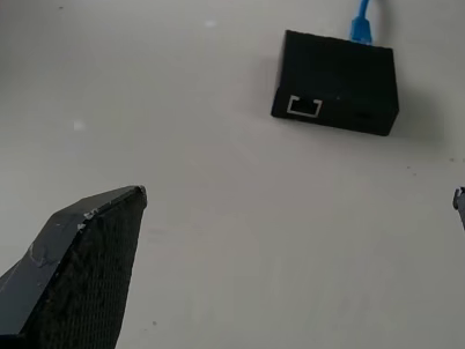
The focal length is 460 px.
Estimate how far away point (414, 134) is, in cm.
21.4
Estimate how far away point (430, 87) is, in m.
0.233
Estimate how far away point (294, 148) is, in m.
0.202
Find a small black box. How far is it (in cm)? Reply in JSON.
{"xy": [334, 82], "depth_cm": 20.4}
